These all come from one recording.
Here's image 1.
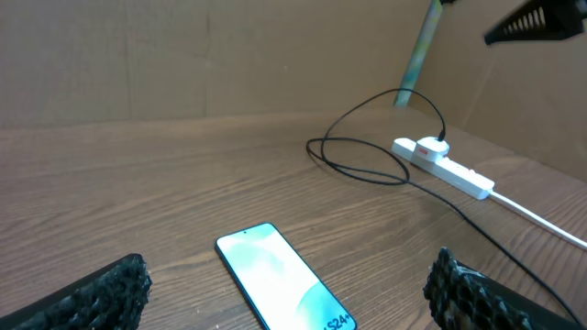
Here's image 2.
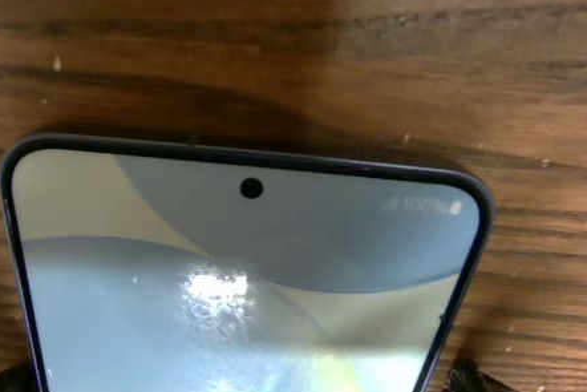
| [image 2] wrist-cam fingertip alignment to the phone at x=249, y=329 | 0.1 cm right / 2.0 cm up |
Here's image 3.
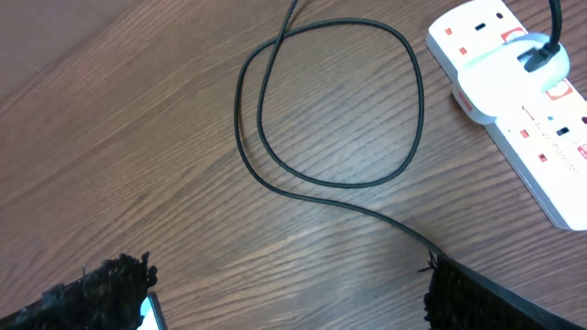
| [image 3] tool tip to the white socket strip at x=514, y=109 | 21.7 cm |
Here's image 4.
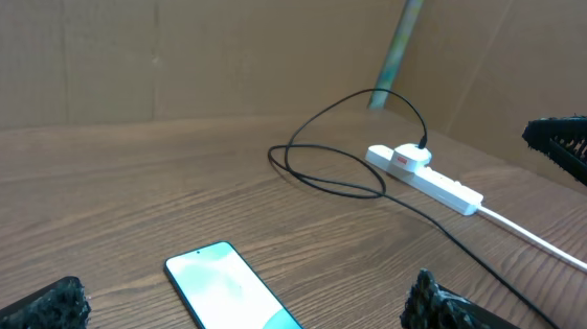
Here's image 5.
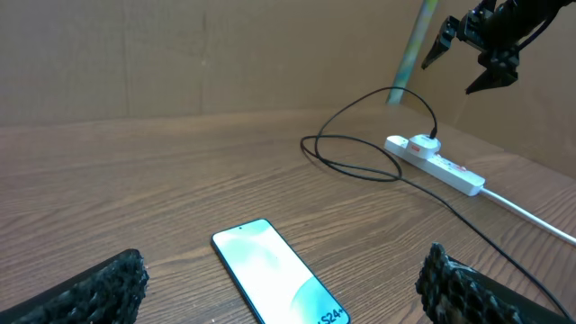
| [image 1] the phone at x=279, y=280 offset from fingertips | 1.4 cm left / 16.2 cm down / 14.6 cm forward |
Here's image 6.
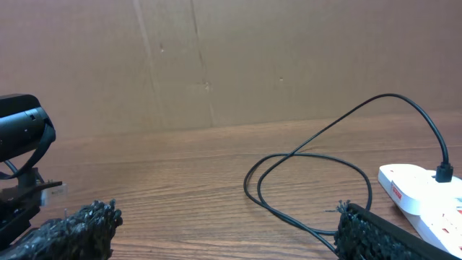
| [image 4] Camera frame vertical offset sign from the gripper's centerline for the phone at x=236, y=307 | down |
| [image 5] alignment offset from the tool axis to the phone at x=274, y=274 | 1.3 cm left / 16.2 cm down |
